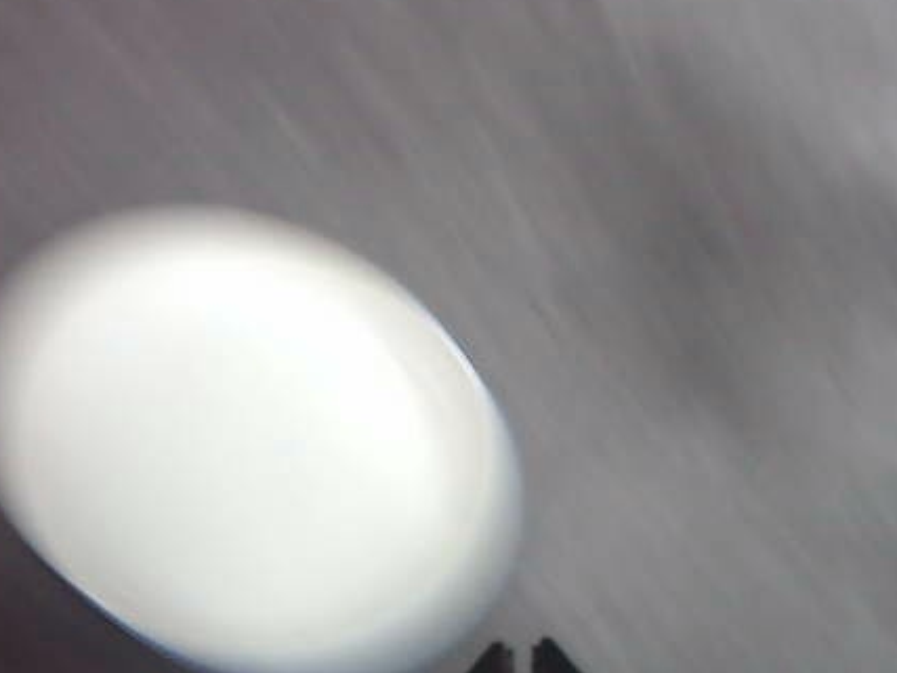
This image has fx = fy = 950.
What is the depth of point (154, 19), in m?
0.544
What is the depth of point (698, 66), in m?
0.699
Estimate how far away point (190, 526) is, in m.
0.382
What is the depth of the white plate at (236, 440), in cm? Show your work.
Actual size ≈ 26.0 cm
Edges: (28, 263), (466, 626)
Size in pixels = √((466 - 28)² + (626 - 263)²) = 569 px
Depth = focal length · actual size / size in pixels = 950 · 26.0 / 569 = 43.4 cm
